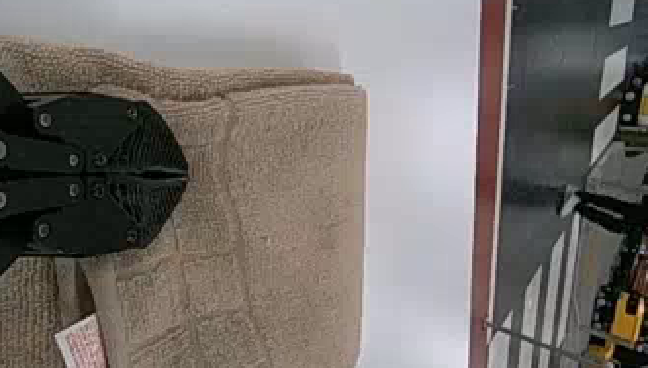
What's the camera's distance to the spot at pixel (x=355, y=28)? Round it.
26 cm.
How much further away from here is the spot at pixel (x=433, y=163) than the spot at pixel (x=141, y=235)? Round it.
21 cm.
Which is closer: the spot at pixel (x=46, y=188), the spot at pixel (x=149, y=361)?
The spot at pixel (x=46, y=188).
